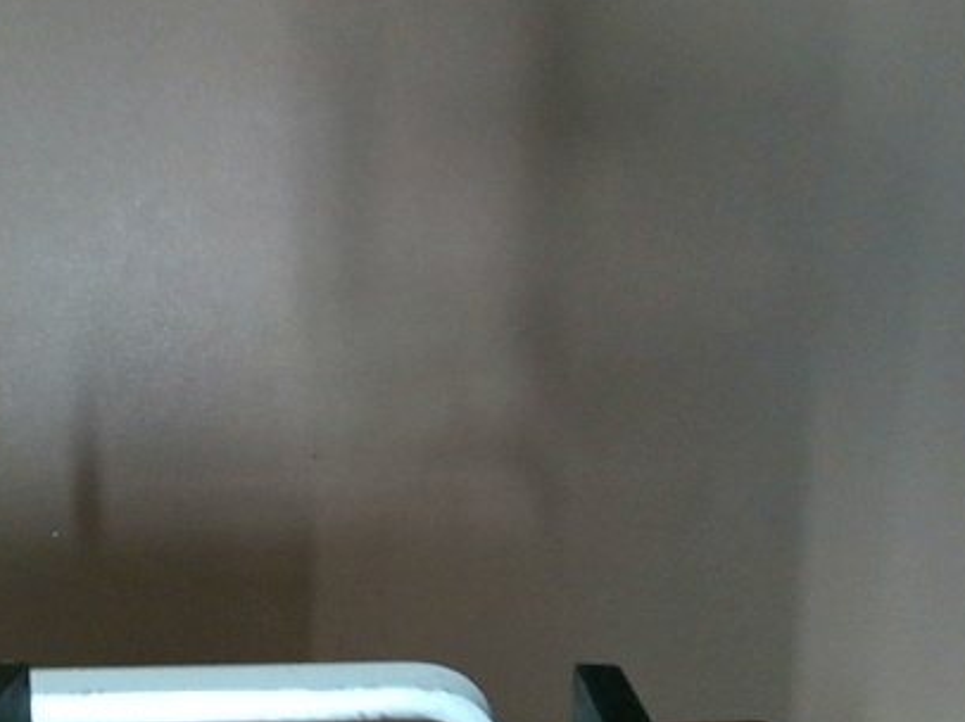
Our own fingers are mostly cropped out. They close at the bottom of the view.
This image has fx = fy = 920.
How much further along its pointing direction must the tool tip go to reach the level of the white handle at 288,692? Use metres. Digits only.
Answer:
0.030
